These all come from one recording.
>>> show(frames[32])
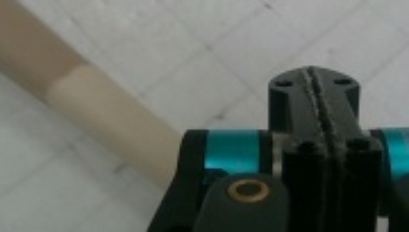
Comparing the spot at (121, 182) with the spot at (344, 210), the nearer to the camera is the spot at (344, 210).
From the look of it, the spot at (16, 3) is 0.16 m from the camera.
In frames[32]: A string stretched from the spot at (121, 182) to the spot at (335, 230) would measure 0.07 m.
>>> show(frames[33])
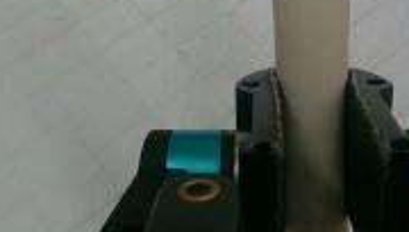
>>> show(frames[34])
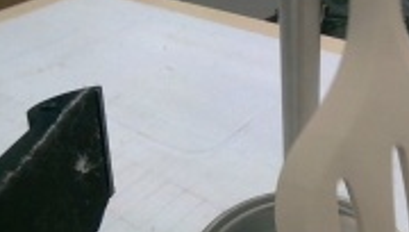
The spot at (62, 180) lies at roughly 0.09 m from the camera.
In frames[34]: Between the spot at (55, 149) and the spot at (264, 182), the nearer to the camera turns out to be the spot at (55, 149).
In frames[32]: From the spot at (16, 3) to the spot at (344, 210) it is 0.12 m.
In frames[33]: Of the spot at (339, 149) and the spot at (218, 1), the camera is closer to the spot at (339, 149).
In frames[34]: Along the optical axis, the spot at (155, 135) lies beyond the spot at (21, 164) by 0.38 m.
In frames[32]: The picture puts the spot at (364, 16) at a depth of 0.15 m.
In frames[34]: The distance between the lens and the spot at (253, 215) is 0.35 m.
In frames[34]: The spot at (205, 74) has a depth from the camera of 0.54 m.
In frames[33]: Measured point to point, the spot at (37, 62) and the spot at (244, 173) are 0.15 m apart.
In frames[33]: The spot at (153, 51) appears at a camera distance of 0.19 m.
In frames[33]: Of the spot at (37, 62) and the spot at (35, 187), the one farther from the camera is the spot at (37, 62).
